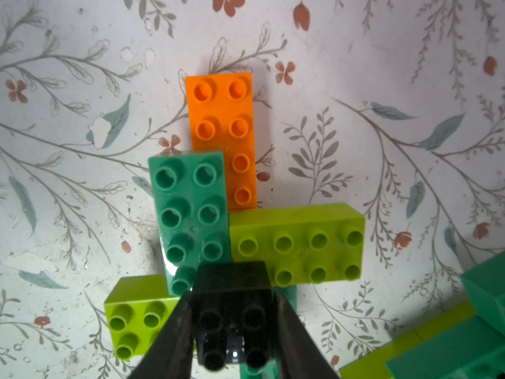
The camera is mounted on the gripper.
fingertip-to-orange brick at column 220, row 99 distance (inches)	3.5
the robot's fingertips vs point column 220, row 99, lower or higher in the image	lower
